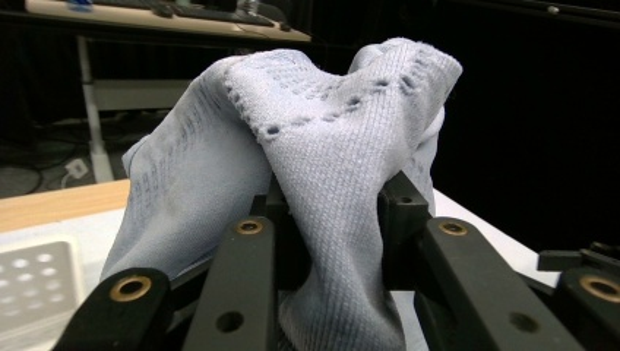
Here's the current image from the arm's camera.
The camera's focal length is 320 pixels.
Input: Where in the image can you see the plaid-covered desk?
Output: plaid-covered desk not found
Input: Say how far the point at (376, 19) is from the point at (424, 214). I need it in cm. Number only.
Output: 147.0
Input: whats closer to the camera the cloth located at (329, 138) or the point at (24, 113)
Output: cloth located at (329, 138)
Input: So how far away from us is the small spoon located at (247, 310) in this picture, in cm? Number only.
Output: not in this picture
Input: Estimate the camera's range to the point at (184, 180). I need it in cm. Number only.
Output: 10.7
